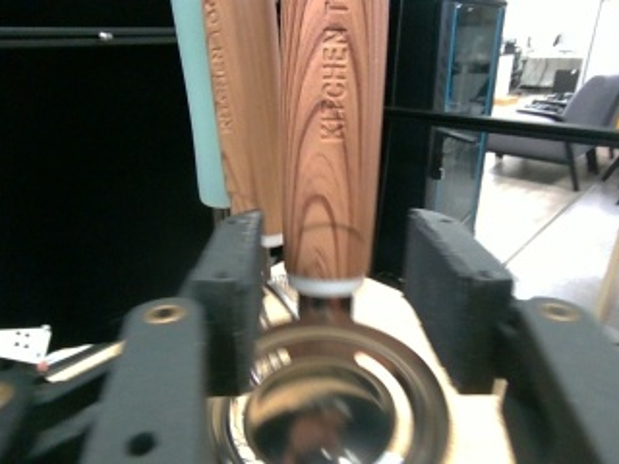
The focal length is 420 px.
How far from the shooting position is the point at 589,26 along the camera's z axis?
4.079 metres

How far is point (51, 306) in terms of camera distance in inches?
43.84

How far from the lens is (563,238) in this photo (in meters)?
2.260

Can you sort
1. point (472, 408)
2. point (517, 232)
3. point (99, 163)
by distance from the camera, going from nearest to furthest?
point (472, 408)
point (99, 163)
point (517, 232)

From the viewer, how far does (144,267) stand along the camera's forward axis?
123.8 centimetres

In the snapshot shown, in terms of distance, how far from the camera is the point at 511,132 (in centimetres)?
106.4

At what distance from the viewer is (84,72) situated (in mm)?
972

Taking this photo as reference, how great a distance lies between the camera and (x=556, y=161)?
2.810 meters

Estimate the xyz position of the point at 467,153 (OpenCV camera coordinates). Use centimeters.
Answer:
(68.8, -34.2, 182.5)

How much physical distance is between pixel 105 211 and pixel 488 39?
1556 mm

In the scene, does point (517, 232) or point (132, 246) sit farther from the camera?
point (517, 232)

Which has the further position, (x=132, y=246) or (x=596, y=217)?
(x=596, y=217)

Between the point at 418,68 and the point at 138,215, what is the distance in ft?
3.252

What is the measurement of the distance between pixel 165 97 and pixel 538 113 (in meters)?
2.717

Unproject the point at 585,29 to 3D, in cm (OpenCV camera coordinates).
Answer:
(273.0, -200.2, 410.6)

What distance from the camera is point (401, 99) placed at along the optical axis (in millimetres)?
1430

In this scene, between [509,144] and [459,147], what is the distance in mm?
1355
